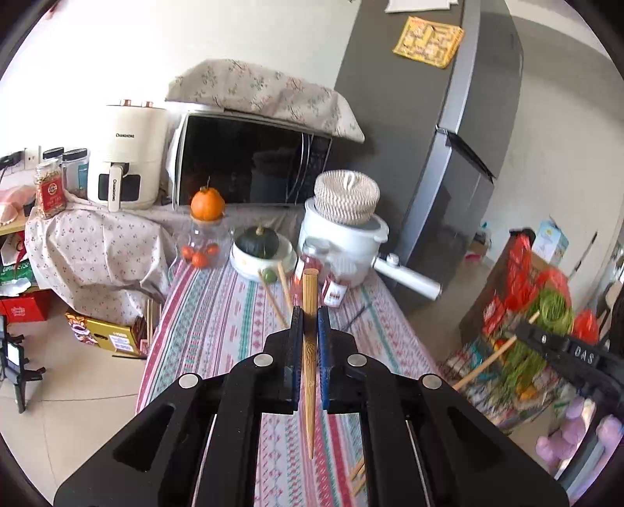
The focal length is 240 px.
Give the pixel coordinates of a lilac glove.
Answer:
(577, 429)

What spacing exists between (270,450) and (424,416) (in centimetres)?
32.2

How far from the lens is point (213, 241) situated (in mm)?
590

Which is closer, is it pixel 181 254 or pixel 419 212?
pixel 181 254

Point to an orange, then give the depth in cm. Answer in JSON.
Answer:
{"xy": [208, 203], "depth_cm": 49.8}

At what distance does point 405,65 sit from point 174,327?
1027 millimetres

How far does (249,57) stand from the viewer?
2.192 ft

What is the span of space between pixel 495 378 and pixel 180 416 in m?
0.595

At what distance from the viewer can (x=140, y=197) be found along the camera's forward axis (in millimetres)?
526

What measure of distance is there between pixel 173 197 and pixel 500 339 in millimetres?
881

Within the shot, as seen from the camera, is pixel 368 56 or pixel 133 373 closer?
pixel 133 373

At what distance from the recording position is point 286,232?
0.838 meters

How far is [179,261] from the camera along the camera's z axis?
584 mm

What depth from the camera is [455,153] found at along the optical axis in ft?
1.945

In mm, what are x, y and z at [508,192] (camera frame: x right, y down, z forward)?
(2223, -705, 1977)

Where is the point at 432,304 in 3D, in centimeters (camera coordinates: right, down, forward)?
(73.1, 30.1, 131.0)

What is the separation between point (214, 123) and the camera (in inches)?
19.35

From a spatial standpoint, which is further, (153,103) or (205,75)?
(153,103)
